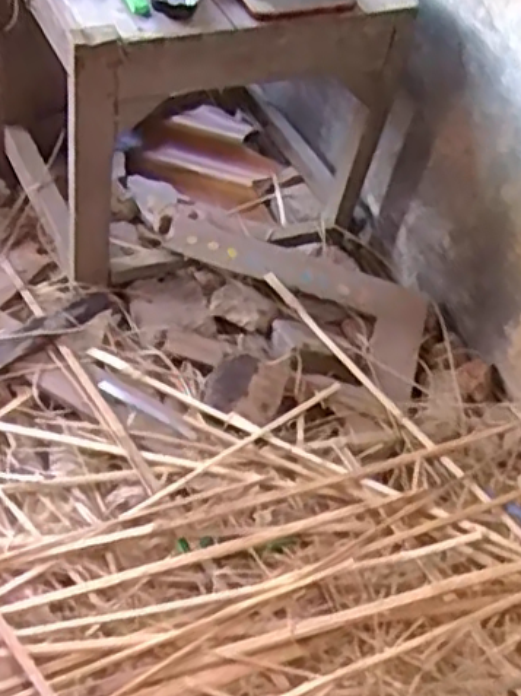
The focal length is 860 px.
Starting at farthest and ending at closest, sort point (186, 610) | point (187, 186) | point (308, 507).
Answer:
point (187, 186) > point (308, 507) > point (186, 610)

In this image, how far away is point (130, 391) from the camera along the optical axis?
108.8cm

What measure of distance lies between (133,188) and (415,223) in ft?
1.51

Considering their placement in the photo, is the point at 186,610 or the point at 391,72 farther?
the point at 391,72

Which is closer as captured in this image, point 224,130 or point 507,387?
point 507,387

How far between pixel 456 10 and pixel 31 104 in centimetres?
60.0

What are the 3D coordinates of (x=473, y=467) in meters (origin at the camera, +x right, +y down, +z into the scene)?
(0.263, 0.147, 1.075)

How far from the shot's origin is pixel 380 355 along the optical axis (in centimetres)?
118.1

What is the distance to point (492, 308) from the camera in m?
1.23

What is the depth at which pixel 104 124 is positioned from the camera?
0.96m

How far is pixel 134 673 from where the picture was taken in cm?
84.7

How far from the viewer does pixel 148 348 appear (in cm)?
112.3

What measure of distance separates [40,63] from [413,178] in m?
0.55

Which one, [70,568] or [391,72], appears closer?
[70,568]

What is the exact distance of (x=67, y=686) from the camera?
2.727 feet

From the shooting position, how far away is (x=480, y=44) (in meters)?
1.01

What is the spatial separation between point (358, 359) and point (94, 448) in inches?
14.44

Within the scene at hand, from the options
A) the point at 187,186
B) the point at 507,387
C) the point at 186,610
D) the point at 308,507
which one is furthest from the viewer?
the point at 187,186

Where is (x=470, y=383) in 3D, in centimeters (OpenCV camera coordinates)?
(28.0, 4.6, 115.1)

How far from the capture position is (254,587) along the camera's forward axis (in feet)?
2.98

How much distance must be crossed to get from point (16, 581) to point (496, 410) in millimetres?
619

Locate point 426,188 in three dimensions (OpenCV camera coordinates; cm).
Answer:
(24.0, -22.9, 122.8)

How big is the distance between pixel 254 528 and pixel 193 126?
2.413 feet
